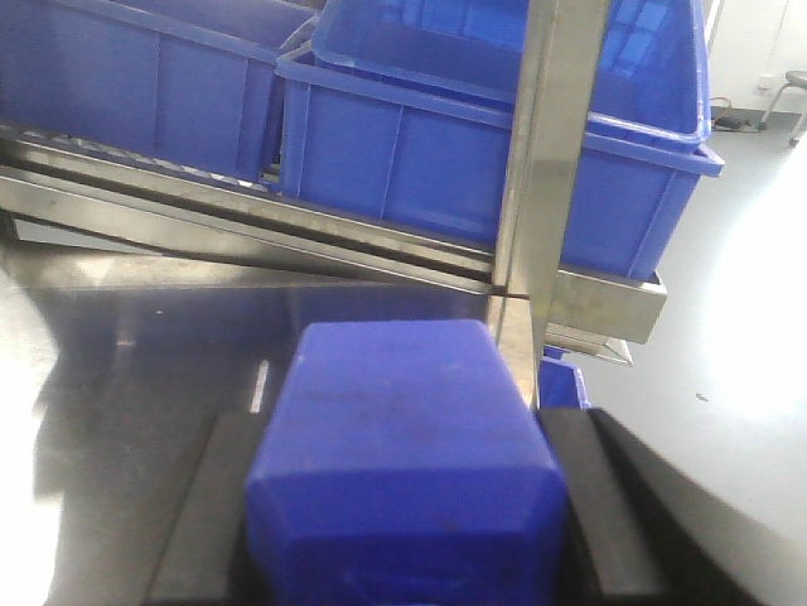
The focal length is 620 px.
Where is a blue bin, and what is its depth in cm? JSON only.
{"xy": [405, 485], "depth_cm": 7.8}
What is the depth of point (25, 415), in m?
0.462
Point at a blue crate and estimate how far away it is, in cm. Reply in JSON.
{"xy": [424, 167], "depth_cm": 71.6}
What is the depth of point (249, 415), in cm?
10.7
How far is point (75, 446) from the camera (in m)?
0.440
